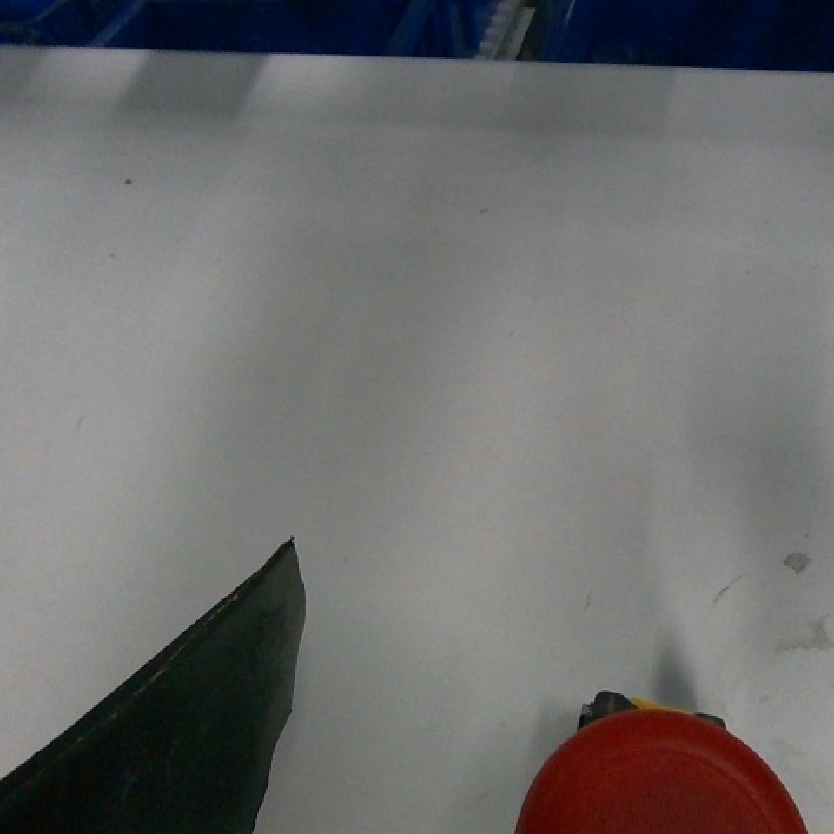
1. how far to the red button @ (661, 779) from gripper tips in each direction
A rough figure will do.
0.01 metres to the right, then 0.01 metres down, then 0.02 metres back.
